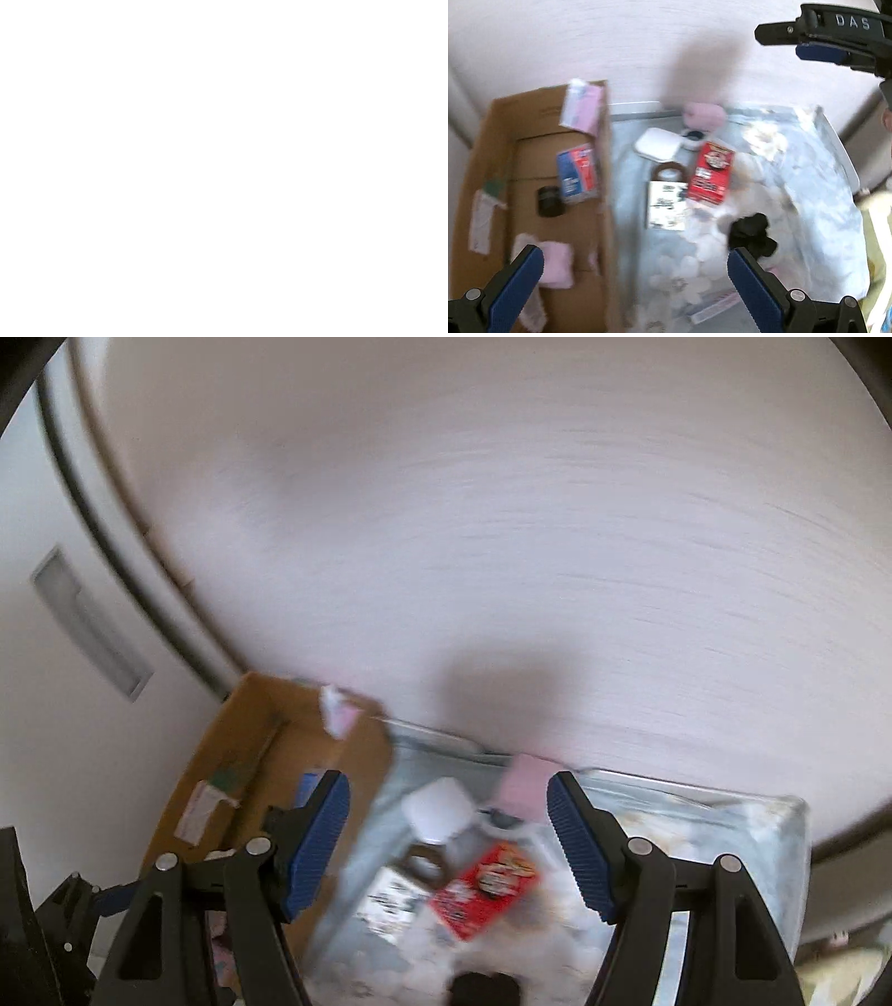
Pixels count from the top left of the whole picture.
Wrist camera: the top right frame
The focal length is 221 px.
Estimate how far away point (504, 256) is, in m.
0.264
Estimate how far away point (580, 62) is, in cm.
24.8
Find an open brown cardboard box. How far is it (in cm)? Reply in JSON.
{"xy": [500, 166], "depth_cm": 28.3}
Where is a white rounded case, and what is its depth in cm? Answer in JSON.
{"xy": [657, 144], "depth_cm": 34.9}
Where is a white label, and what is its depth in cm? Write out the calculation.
Location: (667, 195)
Edges: (665, 229), (668, 181)
Size in pixels = sqrt((668 - 665)^2 + (229 - 181)^2) = 48 px
Physical size: about 6.8 cm
Distance = focal length * physical size / size in pixels = 221 * 6.8 / 48 = 31.3 cm
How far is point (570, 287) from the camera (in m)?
0.267
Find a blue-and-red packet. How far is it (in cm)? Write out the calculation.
Location: (579, 173)
Edges: (574, 147), (580, 201)
Size in pixels = sqrt((580 - 574)^2 + (201 - 147)^2) = 54 px
Physical size: about 7.9 cm
Distance = focal length * physical size / size in pixels = 221 * 7.9 / 54 = 32.3 cm
